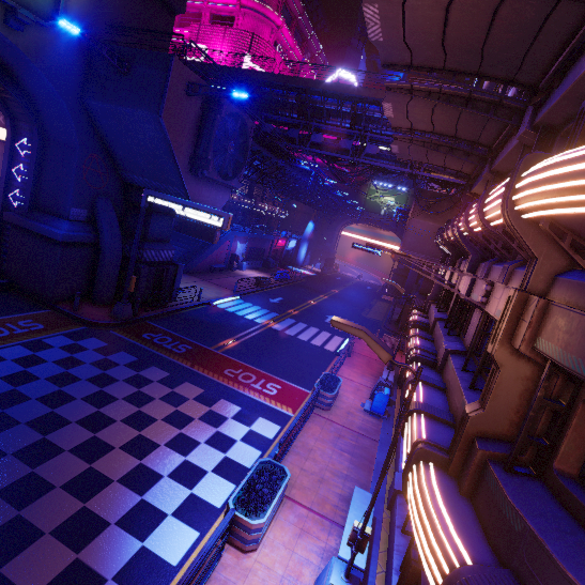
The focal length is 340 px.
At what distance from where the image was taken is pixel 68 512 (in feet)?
27.7

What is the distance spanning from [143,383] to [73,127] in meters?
13.2

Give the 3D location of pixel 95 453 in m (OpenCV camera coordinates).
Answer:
(-5.69, 4.64, 10.27)

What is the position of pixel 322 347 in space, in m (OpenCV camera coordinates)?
(2.13, 3.77, 24.28)

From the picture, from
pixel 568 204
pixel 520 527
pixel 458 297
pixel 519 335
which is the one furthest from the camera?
pixel 458 297

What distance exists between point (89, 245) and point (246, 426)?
14.0 m

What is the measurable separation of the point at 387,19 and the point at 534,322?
716 cm

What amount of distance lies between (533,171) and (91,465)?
39.7ft

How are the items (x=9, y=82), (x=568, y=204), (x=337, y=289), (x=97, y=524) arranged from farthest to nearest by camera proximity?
(x=337, y=289) > (x=9, y=82) > (x=97, y=524) > (x=568, y=204)

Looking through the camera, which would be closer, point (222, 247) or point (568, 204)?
point (568, 204)

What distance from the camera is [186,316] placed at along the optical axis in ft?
75.2

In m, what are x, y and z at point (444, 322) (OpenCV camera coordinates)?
(6.29, 1.20, 14.13)

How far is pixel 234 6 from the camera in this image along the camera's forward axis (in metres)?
41.0

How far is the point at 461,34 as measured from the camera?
7.17 metres

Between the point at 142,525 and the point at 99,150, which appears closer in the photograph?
the point at 142,525

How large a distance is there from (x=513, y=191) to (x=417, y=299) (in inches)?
1242

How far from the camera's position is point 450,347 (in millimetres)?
10012

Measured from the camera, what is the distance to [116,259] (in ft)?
65.8

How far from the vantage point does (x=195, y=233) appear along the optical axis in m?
17.2

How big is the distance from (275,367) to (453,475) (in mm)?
14175

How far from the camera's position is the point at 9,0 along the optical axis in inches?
489

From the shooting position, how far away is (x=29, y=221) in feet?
59.9

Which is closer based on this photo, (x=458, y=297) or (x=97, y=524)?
(x=97, y=524)
